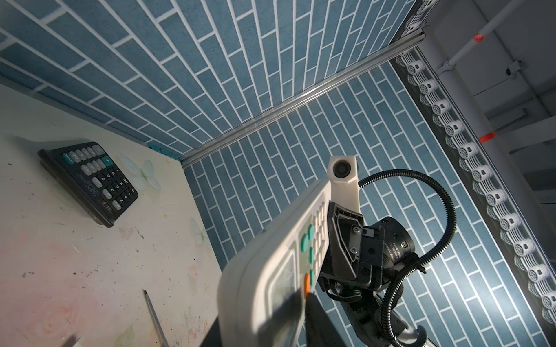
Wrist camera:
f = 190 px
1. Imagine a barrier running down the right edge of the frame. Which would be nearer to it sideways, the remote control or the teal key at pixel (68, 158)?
The remote control
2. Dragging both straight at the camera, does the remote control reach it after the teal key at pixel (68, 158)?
No
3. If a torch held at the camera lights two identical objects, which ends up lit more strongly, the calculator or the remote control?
The remote control
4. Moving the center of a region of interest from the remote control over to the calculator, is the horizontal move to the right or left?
Left
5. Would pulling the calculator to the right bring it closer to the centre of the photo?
Yes
